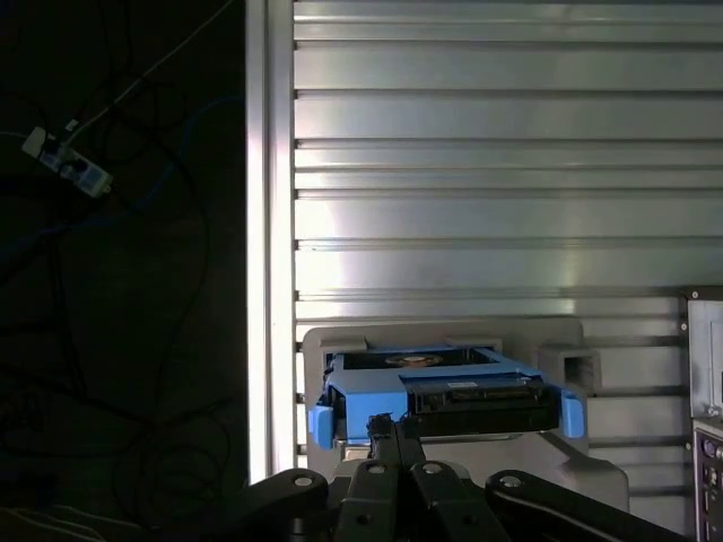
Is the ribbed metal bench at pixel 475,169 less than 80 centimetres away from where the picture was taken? yes
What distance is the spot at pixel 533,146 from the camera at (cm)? Close to 34.9 centimetres.
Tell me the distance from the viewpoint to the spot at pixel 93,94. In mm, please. Approximately 1132 millimetres.
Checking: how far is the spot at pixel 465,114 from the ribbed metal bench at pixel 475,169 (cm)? Straight line: 4.4 centimetres.
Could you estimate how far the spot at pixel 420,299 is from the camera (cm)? I'd say 34.5 centimetres.
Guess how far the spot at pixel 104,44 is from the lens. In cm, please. Depth: 114.1 centimetres.
